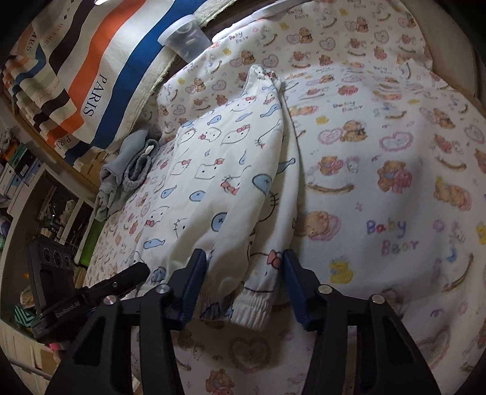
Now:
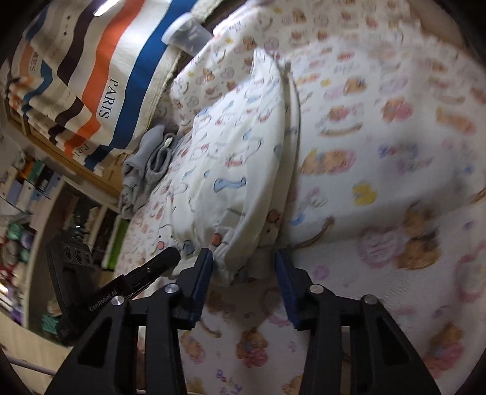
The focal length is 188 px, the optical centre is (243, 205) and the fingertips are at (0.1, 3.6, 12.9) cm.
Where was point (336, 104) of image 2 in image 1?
[330, 151]
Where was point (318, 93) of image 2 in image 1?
[312, 131]
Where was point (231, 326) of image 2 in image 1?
[200, 363]
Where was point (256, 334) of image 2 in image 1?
[224, 375]
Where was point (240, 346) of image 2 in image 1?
[209, 381]
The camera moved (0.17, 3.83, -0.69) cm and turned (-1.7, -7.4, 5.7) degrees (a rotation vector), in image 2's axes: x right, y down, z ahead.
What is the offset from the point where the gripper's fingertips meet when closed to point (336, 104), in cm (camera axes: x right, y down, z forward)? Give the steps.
In image 1: (330, 151)
Lens distortion: too large to triangulate
Depth by eye ≈ 15.1 cm
Right of the camera ≈ 9.3 cm
Down from the camera ≈ -10.2 cm
Offset = (right, down, depth) - fingertips = (9.3, -10.2, 15.1) - (0.1, 3.6, 12.9) = (9.2, -13.8, 2.2) cm
Would the fingertips close on that exact spot? no
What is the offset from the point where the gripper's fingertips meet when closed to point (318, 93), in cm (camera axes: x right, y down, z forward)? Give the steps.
In image 1: (312, 131)
Lens distortion: too large to triangulate
Depth by eye ≈ 18.0 cm
Right of the camera ≈ 8.9 cm
Down from the camera ≈ -13.3 cm
Offset = (right, down, depth) - fingertips = (8.9, -13.3, 18.0) - (0.1, 3.6, 12.9) = (8.8, -16.9, 5.1) cm
Would the fingertips close on that exact spot? no
